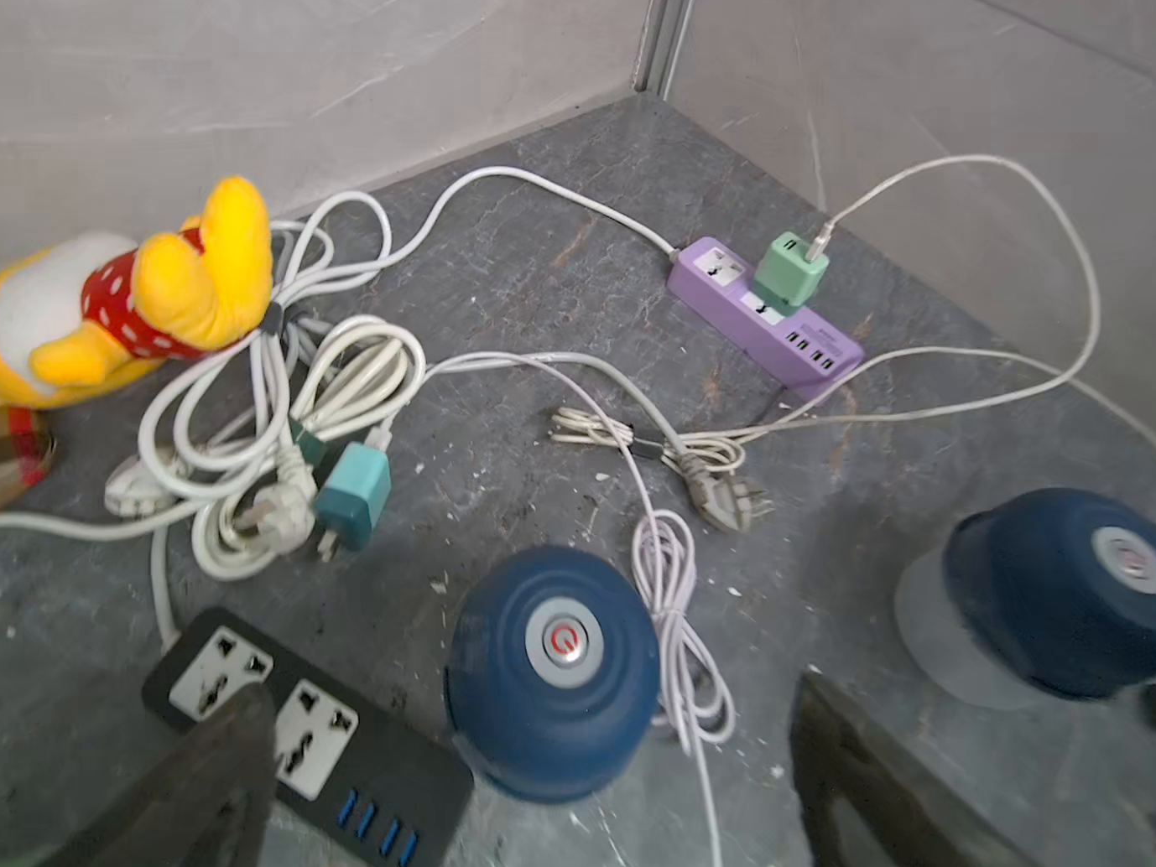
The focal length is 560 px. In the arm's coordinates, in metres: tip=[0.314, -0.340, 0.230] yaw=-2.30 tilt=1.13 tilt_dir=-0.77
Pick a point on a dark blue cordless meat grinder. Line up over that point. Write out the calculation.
Dark blue cordless meat grinder: pixel (551, 672)
Going straight down, the gripper lands at: (497, 815)
Error right in the picture: about 0.016 m
Error up in the picture: about 0.033 m
Picture right, in the arm's axes = (cos(yaw), sin(yaw)) = (cos(-2.30), sin(-2.30)) = (-0.666, -0.746)
Picture up, in the arm's axes = (-sin(yaw), cos(yaw)) = (0.746, -0.666)
Move = error right * picture right + error up * picture up = 0.016 * (-0.666, -0.746) + 0.033 * (0.746, -0.666) = (0.014, -0.034) m
Target = tip + move = (0.314, -0.340) + (0.014, -0.034) = (0.328, -0.374) m
Distance to move = sqrt(0.014^2 + (-0.034)^2) = 0.037 m
Lined up to begin with (within 0.02 m)? 0.037 >= 0.02, so no
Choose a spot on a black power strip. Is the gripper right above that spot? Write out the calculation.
Black power strip: pixel (305, 745)
Going straight down, the gripper lands at: (497, 815)
Error right in the picture: about -0.088 m
Error up in the picture: about 0.022 m
Picture right, in the arm's axes = (cos(yaw), sin(yaw)) = (cos(-2.30), sin(-2.30)) = (-0.666, -0.746)
Picture up, in the arm's axes = (-sin(yaw), cos(yaw)) = (0.746, -0.666)
Move = error right * picture right + error up * picture up = -0.088 * (-0.666, -0.746) + 0.022 * (0.746, -0.666) = (0.075, 0.051) m
Target = tip + move = (0.314, -0.340) + (0.075, 0.051) = (0.389, -0.289) m
Distance to move = sqrt(0.075^2 + 0.051^2) = 0.091 m
Lined up (within 0.02 m)? 0.091 >= 0.02, so no
